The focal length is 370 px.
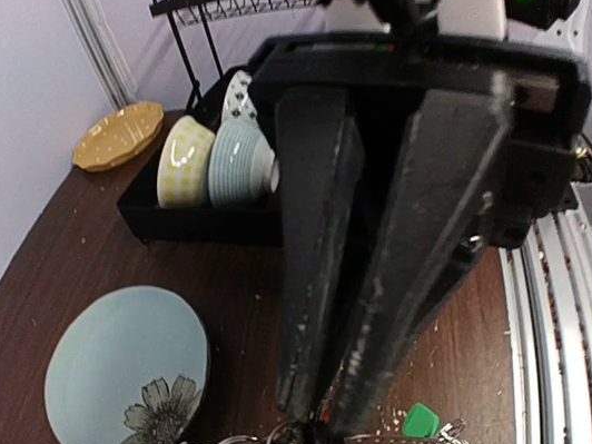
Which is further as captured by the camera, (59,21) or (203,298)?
(59,21)

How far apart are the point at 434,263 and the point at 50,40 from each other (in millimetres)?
773

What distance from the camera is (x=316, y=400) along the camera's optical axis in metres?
0.079

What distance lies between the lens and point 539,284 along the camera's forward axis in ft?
1.033

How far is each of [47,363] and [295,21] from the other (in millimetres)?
632

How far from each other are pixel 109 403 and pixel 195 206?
0.227 meters

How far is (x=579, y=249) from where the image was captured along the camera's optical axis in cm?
32.5

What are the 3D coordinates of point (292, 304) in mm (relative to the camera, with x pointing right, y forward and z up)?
(-1, 81, -18)

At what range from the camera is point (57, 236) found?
506mm

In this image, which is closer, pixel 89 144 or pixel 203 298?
pixel 203 298

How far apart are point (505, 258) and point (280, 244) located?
23.5 centimetres

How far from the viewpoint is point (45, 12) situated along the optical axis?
523 millimetres

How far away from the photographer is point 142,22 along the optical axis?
0.620m

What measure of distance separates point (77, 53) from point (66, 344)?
58.2 centimetres

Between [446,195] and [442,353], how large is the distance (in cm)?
26.9

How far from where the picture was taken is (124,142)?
628mm

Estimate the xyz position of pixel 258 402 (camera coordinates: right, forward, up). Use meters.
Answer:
(-0.033, 0.297, -0.155)

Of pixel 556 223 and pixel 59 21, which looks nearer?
pixel 556 223

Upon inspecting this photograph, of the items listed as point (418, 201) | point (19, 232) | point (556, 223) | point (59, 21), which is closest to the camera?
point (418, 201)

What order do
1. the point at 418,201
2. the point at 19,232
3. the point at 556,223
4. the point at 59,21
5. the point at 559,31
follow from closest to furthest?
the point at 418,201 → the point at 559,31 → the point at 556,223 → the point at 19,232 → the point at 59,21

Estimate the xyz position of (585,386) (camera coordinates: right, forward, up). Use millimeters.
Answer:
(254, 236, -141)

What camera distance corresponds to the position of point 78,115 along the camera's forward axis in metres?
0.647

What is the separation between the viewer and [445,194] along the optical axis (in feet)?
0.239
